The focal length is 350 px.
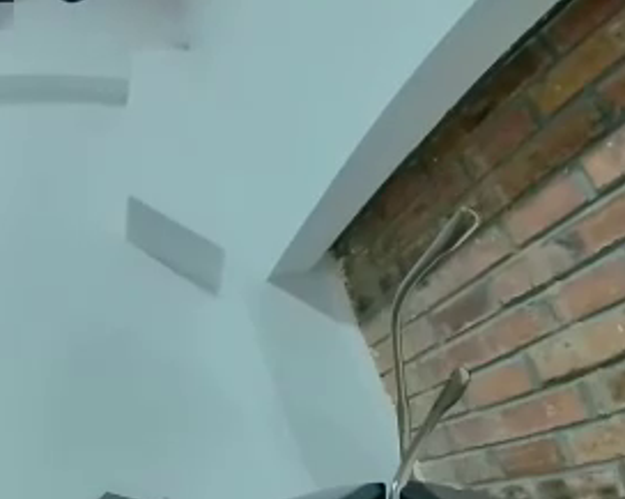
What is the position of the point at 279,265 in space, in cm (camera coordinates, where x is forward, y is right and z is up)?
(63.8, -6.0, -2.8)

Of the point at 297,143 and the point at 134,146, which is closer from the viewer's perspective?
the point at 297,143

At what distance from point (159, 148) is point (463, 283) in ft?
2.49

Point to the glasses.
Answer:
[451, 389]

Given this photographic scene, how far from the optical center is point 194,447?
54.0 cm

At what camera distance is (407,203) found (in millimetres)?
559

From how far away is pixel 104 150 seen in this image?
83.5 cm

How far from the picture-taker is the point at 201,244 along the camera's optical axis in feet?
2.32

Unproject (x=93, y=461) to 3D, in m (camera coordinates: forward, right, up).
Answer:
(0.494, -0.387, -0.327)

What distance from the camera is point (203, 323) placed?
0.67 m

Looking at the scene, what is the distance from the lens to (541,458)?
33.5 cm

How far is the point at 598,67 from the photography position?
0.995 ft

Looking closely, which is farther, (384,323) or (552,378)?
(384,323)

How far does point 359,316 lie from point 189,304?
1.096ft

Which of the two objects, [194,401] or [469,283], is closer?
[469,283]

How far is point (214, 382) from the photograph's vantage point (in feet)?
2.00

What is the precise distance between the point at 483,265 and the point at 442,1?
324mm

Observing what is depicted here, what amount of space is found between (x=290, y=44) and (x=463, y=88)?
0.29m
